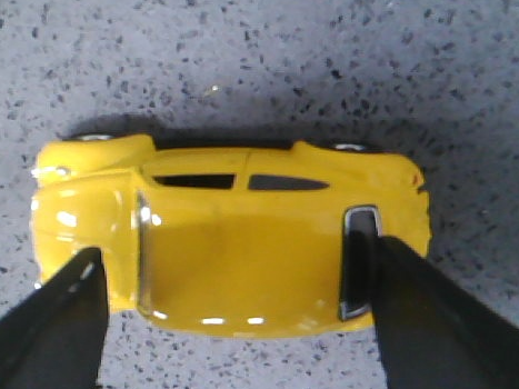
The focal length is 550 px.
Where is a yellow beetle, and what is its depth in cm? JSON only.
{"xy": [236, 241], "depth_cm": 12.0}
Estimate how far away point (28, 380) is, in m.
0.07
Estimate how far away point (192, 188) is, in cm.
12.7
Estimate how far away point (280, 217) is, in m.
0.12
